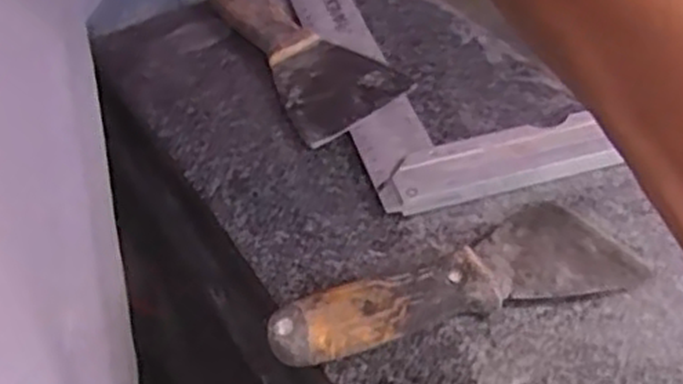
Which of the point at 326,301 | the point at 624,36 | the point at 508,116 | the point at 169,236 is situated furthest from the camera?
the point at 169,236

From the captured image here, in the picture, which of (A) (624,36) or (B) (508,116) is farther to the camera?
(B) (508,116)

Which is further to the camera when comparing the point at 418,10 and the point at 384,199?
the point at 418,10

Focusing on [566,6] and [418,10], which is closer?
[566,6]

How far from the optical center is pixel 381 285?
35.8 centimetres

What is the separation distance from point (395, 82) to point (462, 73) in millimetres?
51

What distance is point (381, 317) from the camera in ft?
1.137

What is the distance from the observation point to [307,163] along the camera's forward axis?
1.460 feet

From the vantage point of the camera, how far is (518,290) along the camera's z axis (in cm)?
36.7

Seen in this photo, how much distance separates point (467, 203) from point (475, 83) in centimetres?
10.6

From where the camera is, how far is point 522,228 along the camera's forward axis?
39.1 cm

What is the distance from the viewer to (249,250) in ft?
1.314

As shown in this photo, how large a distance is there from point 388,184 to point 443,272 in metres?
0.072

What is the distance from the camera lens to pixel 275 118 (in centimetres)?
47.4

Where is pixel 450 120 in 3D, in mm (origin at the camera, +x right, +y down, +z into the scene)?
(63, -41, 464)

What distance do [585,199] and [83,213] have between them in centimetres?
26.4

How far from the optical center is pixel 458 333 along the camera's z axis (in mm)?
359

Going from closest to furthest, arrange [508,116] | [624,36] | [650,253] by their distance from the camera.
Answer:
[624,36]
[650,253]
[508,116]

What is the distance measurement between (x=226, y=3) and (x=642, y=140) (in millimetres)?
350

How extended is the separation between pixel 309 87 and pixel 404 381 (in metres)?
0.206

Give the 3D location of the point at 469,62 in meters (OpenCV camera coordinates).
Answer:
(0.080, -0.081, 0.506)

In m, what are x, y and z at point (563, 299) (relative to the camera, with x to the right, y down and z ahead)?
(0.101, 0.049, 0.366)

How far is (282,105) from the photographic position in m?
0.478
